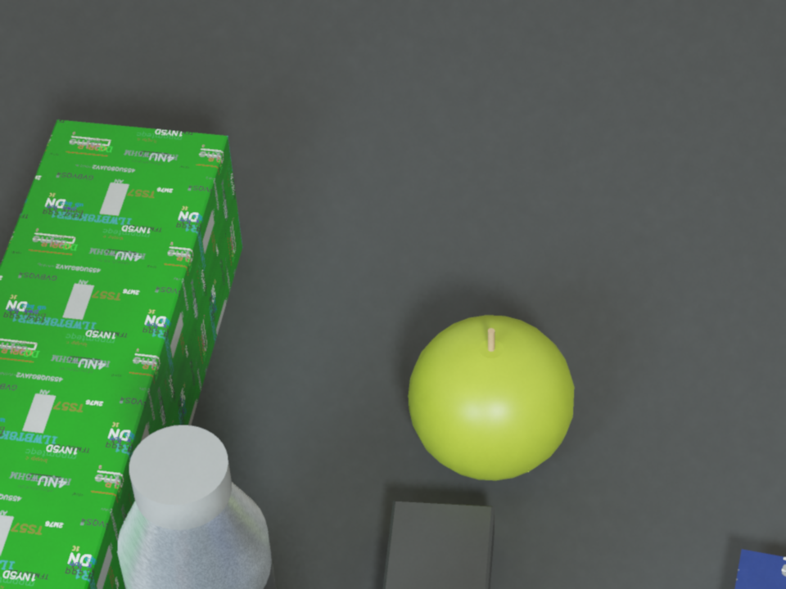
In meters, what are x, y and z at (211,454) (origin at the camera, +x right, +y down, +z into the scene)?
(-0.055, 0.049, 0.639)

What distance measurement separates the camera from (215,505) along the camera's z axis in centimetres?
63.6

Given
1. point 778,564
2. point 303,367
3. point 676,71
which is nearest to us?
point 778,564

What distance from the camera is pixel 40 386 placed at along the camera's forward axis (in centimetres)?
74.5

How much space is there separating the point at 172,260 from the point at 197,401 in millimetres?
67

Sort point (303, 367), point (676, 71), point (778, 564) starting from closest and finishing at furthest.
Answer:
1. point (778, 564)
2. point (303, 367)
3. point (676, 71)

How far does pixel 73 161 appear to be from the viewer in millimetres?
818

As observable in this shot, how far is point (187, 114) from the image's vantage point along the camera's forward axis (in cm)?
93.0

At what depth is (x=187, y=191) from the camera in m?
0.806

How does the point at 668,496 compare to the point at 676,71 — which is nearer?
the point at 668,496

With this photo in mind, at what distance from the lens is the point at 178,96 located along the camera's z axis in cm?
93.7

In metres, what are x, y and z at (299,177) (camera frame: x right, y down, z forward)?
(-0.040, -0.050, 0.902)

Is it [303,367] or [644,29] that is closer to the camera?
[303,367]

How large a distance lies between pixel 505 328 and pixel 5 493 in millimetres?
190

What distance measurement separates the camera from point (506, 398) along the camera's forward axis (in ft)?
2.470

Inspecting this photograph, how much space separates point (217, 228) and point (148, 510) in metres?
0.210

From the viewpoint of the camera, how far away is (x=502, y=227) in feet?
2.882

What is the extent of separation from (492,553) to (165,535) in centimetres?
16.4

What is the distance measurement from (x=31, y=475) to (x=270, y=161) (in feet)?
0.771

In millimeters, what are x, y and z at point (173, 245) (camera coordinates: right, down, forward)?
(-82, -19, 787)

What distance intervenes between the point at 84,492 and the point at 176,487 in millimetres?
91

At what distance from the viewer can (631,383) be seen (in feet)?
2.695
